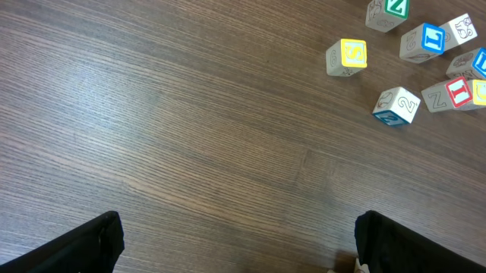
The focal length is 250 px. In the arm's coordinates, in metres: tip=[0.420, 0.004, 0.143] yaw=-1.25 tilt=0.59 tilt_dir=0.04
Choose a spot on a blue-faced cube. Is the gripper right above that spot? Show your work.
Blue-faced cube: at (396, 107)
Spot straight below the gripper: (215, 186)
Gap right in the image ~ 0.187 m
Gap up in the image ~ 0.084 m
Image right, in the arm's axes = (cos(yaw), sin(yaw)) = (cos(-1.25), sin(-1.25)) = (0.315, -0.949)
Image up, in the arm's axes = (-sin(yaw), cos(yaw)) = (0.949, 0.315)
Move = gap right * image right + gap up * image up = 0.187 * (0.315, -0.949) + 0.084 * (0.949, 0.315) = (0.139, -0.151) m
Target = tip + move = (0.420, 0.004) + (0.139, -0.151) = (0.559, -0.147) m
Length of the move = sqrt(0.139**2 + (-0.151)**2) = 0.205 m
Lined up (within 0.02 m)? 0.205 >= 0.02, so no
